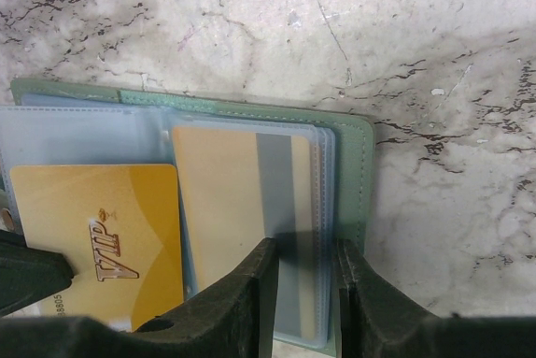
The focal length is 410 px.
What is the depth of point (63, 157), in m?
0.152
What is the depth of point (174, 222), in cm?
15.9
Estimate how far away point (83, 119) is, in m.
0.150
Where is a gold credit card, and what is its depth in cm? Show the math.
Position in the image: (98, 208)
Edge pixels: (45, 249), (179, 243)
Span in pixels = √((179 - 45)² + (249 - 243)²) = 134 px
Physical span ≈ 4.9 cm
Distance = focal length · physical span / span in pixels = 410 · 4.9 / 134 = 15.0 cm
